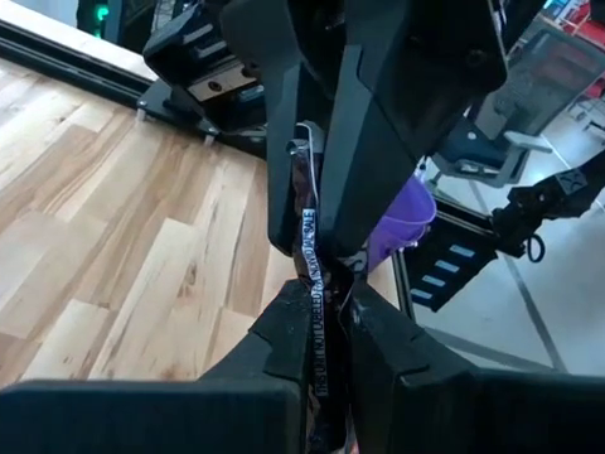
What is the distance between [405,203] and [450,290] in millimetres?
330

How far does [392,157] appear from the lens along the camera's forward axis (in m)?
0.111

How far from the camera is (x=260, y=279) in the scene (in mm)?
475

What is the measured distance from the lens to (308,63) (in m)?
0.124

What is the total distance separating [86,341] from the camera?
0.342m

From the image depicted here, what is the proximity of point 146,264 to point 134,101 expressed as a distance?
1.021 ft

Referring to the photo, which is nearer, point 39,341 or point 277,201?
point 277,201

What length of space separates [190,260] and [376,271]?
25.7 centimetres

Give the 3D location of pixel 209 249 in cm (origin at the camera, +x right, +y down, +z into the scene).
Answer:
(-10.9, 2.6, 47.8)

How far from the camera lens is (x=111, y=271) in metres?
0.400

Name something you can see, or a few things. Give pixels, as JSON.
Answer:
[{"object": "purple basket", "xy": [409, 218]}]

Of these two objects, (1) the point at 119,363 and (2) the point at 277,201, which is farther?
(1) the point at 119,363

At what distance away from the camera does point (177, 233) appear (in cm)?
47.3

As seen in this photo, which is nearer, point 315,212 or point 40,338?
point 315,212

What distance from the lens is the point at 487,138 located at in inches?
91.08

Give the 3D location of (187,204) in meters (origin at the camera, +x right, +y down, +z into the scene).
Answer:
(-0.147, -0.028, 0.515)

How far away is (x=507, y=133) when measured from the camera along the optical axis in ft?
6.661

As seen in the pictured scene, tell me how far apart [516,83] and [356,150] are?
8.326 feet
